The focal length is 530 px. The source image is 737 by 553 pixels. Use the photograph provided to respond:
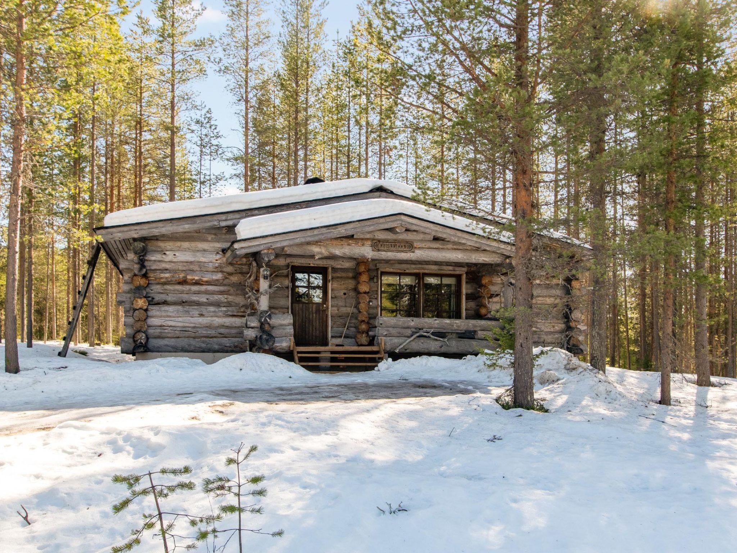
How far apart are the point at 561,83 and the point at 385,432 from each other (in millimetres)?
5717

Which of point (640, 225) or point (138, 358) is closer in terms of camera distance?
point (640, 225)

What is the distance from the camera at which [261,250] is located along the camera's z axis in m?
11.9

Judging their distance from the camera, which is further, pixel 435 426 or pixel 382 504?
pixel 435 426

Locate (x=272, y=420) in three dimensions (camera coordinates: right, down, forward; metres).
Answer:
(-1.12, 1.67, 6.12)

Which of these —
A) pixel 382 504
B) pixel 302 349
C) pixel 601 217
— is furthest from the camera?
pixel 302 349

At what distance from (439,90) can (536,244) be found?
2750 millimetres

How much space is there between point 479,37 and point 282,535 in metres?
6.52

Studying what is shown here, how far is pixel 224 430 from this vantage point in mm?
5547

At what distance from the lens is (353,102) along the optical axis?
27.8 meters

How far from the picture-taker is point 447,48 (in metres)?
7.21

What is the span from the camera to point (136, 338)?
12.9m

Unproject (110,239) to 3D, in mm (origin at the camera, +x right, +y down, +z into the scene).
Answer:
(-6073, -860, 12438)

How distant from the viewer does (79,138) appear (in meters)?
17.2

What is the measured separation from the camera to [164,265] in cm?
1324

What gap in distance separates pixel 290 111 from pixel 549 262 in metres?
22.1

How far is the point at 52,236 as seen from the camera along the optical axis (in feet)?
40.8

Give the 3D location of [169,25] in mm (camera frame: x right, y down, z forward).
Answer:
(-7974, -10034, 21141)

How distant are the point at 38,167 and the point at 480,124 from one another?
59.0 ft

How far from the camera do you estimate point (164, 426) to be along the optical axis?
5.52 metres

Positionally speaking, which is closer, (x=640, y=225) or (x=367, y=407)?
(x=367, y=407)

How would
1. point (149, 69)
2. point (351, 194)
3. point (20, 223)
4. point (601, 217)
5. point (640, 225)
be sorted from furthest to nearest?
point (149, 69), point (20, 223), point (351, 194), point (640, 225), point (601, 217)

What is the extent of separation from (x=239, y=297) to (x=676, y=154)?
33.0 ft
